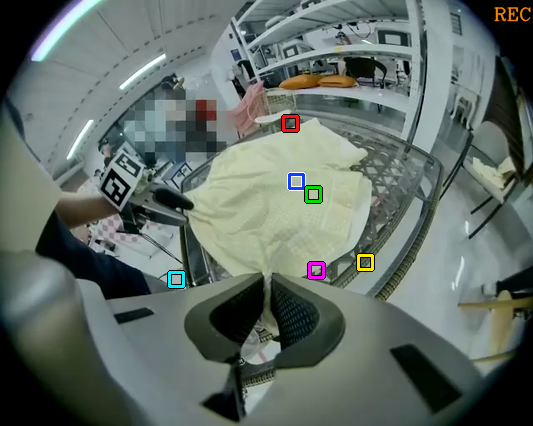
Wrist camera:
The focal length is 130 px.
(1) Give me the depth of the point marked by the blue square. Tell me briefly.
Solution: About 235 mm from the camera.
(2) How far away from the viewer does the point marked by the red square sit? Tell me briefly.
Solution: Looks like 470 mm.
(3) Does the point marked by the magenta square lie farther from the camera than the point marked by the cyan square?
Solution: No.
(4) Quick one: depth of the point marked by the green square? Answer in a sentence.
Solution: That's 205 mm.
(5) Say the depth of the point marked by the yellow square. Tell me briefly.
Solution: 134 mm, roughly.
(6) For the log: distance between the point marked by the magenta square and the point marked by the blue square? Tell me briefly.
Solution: Straight line: 161 mm.
